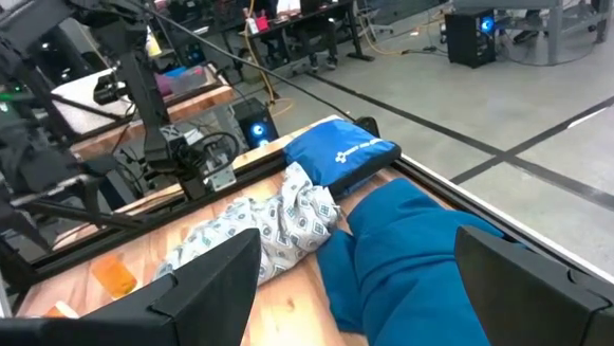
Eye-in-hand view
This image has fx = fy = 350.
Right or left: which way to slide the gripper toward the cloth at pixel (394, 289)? I'd say right.
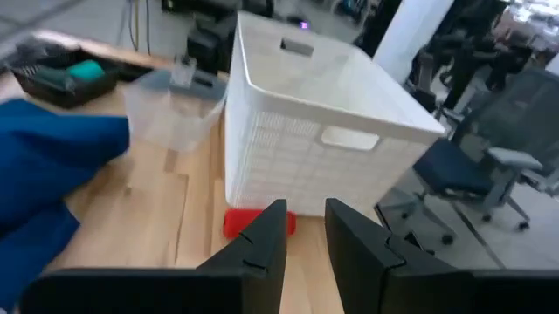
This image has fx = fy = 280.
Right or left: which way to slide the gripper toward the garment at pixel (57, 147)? I'd say left.
